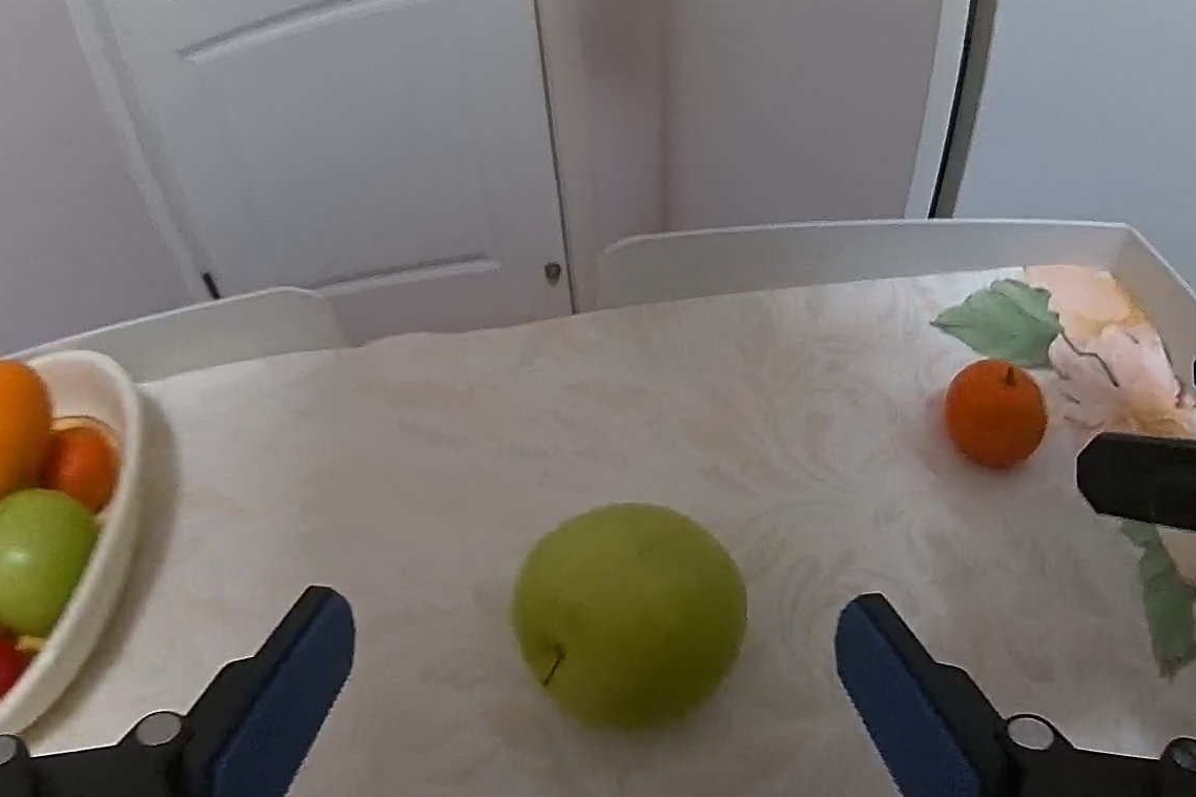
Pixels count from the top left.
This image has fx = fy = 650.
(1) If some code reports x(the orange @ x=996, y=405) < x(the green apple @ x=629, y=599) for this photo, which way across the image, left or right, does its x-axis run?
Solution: left
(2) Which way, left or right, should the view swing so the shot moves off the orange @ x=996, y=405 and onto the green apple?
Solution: left
